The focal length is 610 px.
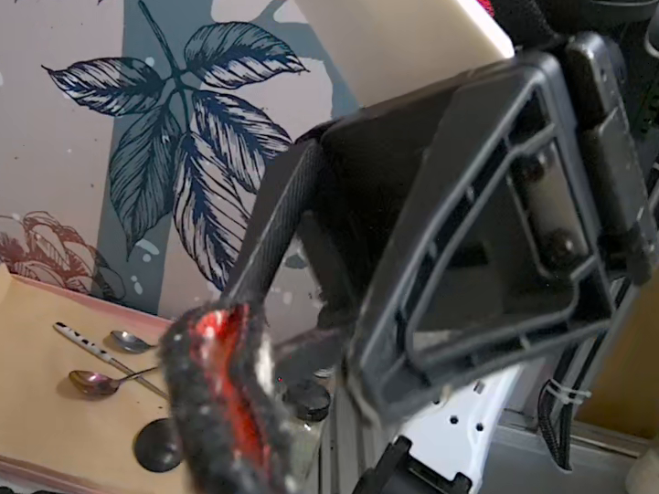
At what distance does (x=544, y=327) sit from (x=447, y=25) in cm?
7.9

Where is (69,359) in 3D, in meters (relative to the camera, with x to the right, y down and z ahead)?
(-0.284, 0.114, 0.652)

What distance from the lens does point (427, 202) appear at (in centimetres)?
13.4

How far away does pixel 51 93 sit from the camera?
0.663 meters

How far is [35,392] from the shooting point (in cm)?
59.5

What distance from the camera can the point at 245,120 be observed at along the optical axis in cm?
68.2

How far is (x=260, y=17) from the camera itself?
2.099 ft

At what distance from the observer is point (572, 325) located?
0.514 ft

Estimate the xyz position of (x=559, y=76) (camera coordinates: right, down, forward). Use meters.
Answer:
(0.054, -0.038, 0.150)

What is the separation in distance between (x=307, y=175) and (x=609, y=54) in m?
0.084

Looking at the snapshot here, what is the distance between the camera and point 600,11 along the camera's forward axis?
209 mm

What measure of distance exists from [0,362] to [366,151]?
573 millimetres

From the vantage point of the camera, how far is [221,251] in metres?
0.743

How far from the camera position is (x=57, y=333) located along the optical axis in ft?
2.230

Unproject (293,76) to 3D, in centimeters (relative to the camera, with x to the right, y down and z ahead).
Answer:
(-4.1, -17.5, 66.5)
